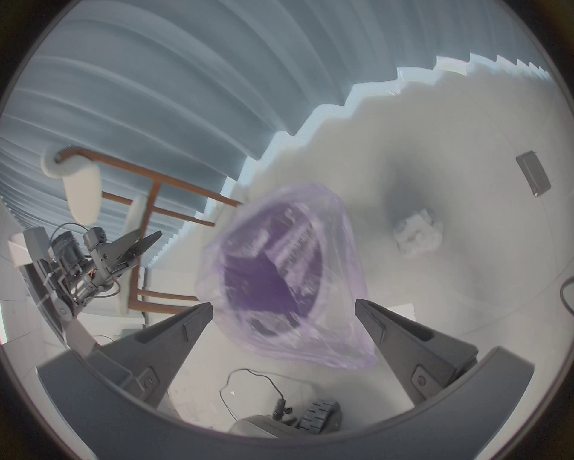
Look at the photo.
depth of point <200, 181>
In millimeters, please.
Approx. 757 millimeters.

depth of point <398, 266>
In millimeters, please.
Approx. 299 millimeters.

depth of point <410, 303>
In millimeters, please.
Approx. 260 millimeters.

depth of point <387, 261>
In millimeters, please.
Approx. 317 millimeters.

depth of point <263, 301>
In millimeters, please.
Approx. 226 millimeters.

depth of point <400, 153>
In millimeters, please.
Approx. 337 millimeters.

